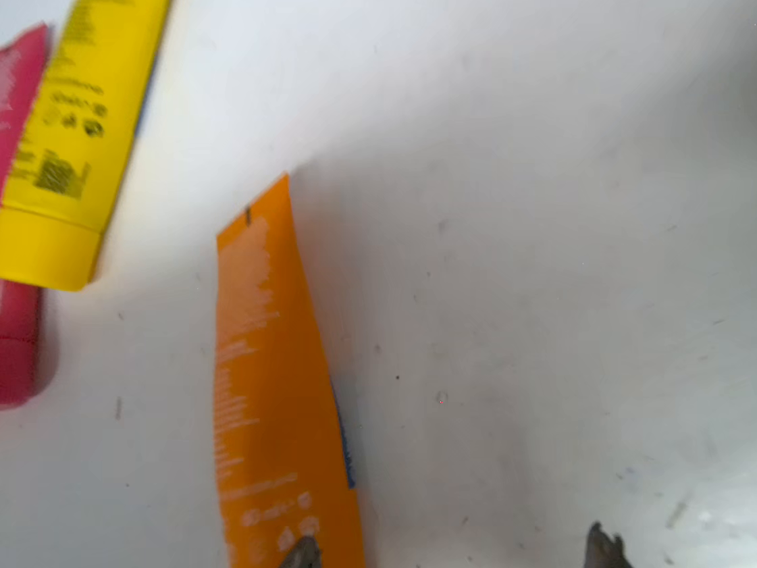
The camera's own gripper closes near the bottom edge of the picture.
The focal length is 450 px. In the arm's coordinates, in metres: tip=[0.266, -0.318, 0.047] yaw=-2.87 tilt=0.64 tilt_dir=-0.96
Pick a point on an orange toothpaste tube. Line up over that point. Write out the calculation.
Orange toothpaste tube: pixel (283, 469)
Spot straight below the gripper: (475, 504)
Offset right in the image ≈ -0.047 m
Offset up in the image ≈ 0.011 m
Image right, in the arm's axes = (cos(yaw), sin(yaw)) = (cos(-2.87), sin(-2.87)) = (-0.963, -0.268)
Image up, in the arm's axes = (-sin(yaw), cos(yaw)) = (0.268, -0.963)
Move = offset right × image right + offset up × image up = -0.047 × (-0.963, -0.268) + 0.011 × (0.268, -0.963) = (0.048, 0.002) m
Goal = tip + move = (0.266, -0.318) + (0.048, 0.002) = (0.314, -0.316) m
Distance to move = √(0.048² + 0.002²) = 0.048 m
Lined up before the move (within 0.02 m)? 0.048 ≥ 0.02, so no
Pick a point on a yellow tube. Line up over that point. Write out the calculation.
Yellow tube: pixel (77, 140)
Spot straight below the gripper: (475, 504)
Offset right in the image ≈ -0.137 m
Offset up in the image ≈ 0.110 m
Image right, in the arm's axes = (cos(yaw), sin(yaw)) = (cos(-2.87), sin(-2.87)) = (-0.963, -0.268)
Image up, in the arm's axes = (-sin(yaw), cos(yaw)) = (0.268, -0.963)
Move = offset right × image right + offset up × image up = -0.137 × (-0.963, -0.268) + 0.110 × (0.268, -0.963) = (0.161, -0.069) m
Goal = tip + move = (0.266, -0.318) + (0.161, -0.069) = (0.427, -0.387) m
Distance to move = √(0.161² + (-0.069)²) = 0.175 m
Lined up before the move (within 0.02 m)? 0.175 ≥ 0.02, so no
